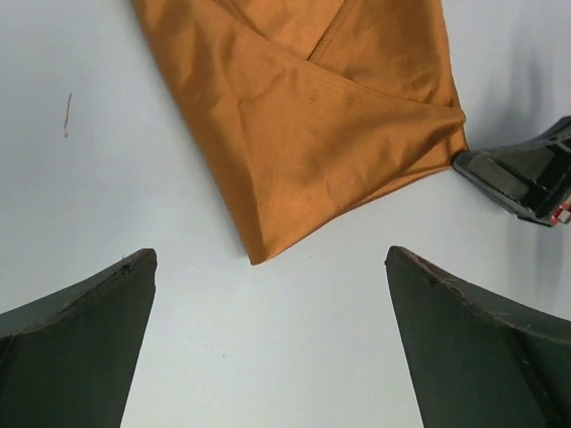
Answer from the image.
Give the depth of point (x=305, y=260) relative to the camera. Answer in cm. 28.9cm
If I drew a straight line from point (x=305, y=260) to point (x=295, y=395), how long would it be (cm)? 10.1cm
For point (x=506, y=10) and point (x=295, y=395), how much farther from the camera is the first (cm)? 9.4cm
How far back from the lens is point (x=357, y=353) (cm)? 31.8cm
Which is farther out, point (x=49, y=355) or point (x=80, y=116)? Point (x=80, y=116)
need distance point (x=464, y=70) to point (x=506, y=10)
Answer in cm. 9.0cm
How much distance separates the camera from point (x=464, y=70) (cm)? 36.1cm
